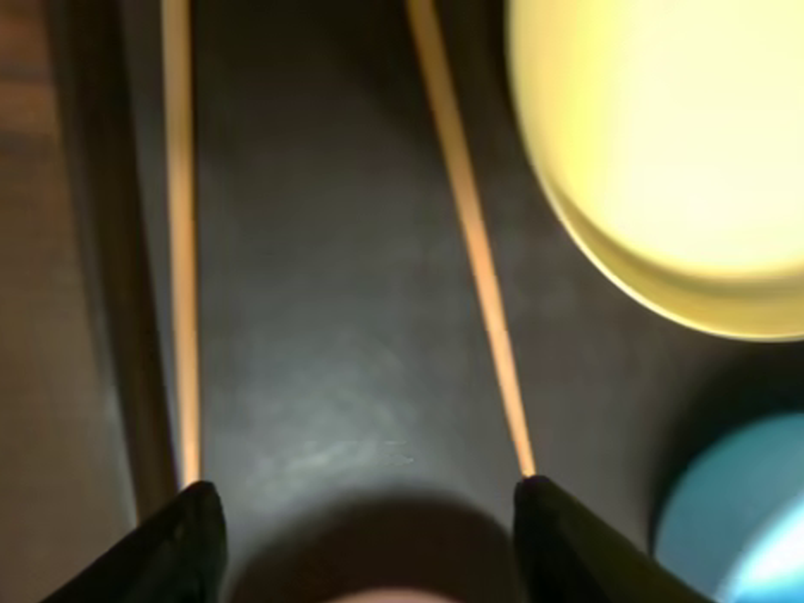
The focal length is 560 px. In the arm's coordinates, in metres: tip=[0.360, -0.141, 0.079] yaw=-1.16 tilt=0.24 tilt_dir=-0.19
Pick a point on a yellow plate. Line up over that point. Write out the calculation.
Yellow plate: at (713, 109)
Spot straight below the gripper: (322, 352)
Offset right in the image ~ 0.115 m
Offset up in the image ~ 0.074 m
Image right, in the arm's axes = (cos(yaw), sin(yaw)) = (cos(-1.16), sin(-1.16)) = (0.399, -0.917)
Image up, in the arm's axes = (-sin(yaw), cos(yaw)) = (0.917, 0.399)
Move = offset right * image right + offset up * image up = 0.115 * (0.399, -0.917) + 0.074 * (0.917, 0.399) = (0.114, -0.076) m
Goal = tip + move = (0.360, -0.141) + (0.114, -0.076) = (0.474, -0.217) m
Length of the move = sqrt(0.114**2 + (-0.076)**2) = 0.137 m
Lined up before the move (within 0.02 m)? 0.137 >= 0.02, so no
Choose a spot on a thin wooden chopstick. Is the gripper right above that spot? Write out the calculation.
Thin wooden chopstick: at (484, 281)
Spot straight below the gripper: (322, 352)
Offset right in the image ~ 0.050 m
Offset up in the image ~ 0.022 m
Image right, in the arm's axes = (cos(yaw), sin(yaw)) = (cos(-1.16), sin(-1.16)) = (0.399, -0.917)
Image up, in the arm's axes = (-sin(yaw), cos(yaw)) = (0.917, 0.399)
Move = offset right * image right + offset up * image up = 0.050 * (0.399, -0.917) + 0.022 * (0.917, 0.399) = (0.040, -0.037) m
Goal = tip + move = (0.360, -0.141) + (0.040, -0.037) = (0.400, -0.178) m
Length of the move = sqrt(0.040**2 + (-0.037)**2) = 0.054 m
Lined up (within 0.02 m)? 0.054 >= 0.02, so no
